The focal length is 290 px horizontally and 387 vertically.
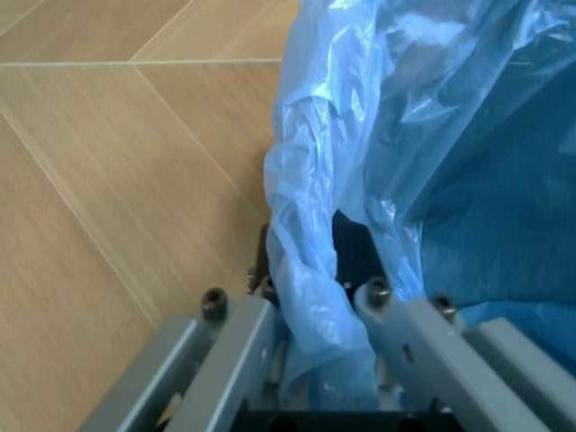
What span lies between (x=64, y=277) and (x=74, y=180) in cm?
8.2

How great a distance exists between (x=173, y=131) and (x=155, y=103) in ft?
0.122

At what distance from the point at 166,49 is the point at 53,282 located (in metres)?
0.240

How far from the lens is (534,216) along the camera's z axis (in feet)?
0.619

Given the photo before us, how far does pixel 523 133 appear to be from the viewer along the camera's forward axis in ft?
0.590

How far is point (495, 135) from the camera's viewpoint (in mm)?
189

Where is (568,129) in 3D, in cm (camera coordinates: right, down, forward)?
(16.1, -3.8, 16.4)

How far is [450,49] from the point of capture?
16.1 cm

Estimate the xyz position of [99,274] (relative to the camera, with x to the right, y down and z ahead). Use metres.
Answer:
(-0.194, 0.044, 0.307)

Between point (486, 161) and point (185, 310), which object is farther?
point (185, 310)

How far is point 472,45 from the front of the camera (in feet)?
0.533

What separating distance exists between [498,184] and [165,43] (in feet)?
1.239

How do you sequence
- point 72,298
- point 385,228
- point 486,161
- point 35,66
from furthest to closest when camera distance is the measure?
point 35,66 > point 72,298 > point 385,228 > point 486,161

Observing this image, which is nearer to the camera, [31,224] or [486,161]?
[486,161]

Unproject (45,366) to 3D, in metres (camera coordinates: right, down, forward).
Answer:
(-0.233, 0.109, 0.286)

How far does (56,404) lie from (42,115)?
0.244m

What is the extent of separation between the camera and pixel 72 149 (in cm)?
33.7

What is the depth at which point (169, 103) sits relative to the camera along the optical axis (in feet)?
1.165

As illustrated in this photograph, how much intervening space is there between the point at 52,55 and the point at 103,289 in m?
0.238

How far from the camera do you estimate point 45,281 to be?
0.995ft

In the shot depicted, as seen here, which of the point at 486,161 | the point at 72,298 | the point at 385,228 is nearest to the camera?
the point at 486,161

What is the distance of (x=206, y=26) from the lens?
1.252ft

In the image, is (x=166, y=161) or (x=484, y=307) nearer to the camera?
(x=484, y=307)
